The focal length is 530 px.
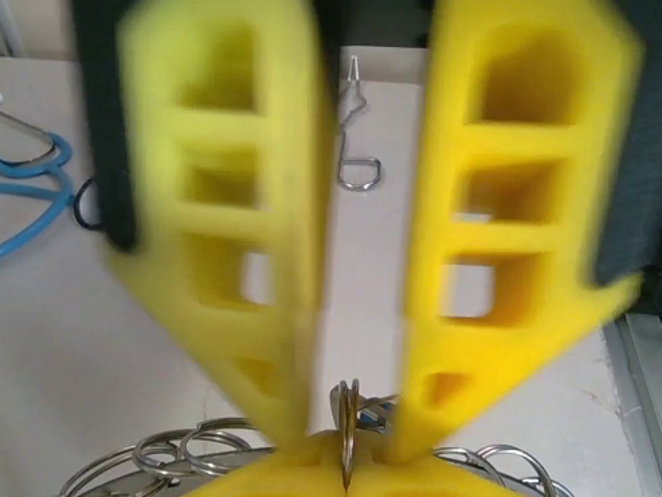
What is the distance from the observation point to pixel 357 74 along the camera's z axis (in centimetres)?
63.0

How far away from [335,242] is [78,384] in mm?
194

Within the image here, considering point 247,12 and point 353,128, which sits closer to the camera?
point 247,12

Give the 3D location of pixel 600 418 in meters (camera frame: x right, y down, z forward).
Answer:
(0.146, 0.092, 0.278)

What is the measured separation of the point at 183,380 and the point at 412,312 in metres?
0.267

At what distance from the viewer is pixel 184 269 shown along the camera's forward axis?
65 millimetres

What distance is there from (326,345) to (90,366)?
0.140 metres

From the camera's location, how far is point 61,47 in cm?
75.2

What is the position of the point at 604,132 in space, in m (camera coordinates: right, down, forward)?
(0.028, -0.012, 0.054)

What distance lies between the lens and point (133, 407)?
0.949ft

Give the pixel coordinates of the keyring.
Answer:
[347, 422]

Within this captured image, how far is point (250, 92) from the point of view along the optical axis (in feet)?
0.225

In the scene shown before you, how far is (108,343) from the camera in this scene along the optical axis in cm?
32.5

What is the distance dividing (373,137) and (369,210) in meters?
0.119

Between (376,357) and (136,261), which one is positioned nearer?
(136,261)

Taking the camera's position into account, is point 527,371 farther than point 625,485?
No

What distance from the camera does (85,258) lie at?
38.6 cm

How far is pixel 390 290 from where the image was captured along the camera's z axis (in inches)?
14.01
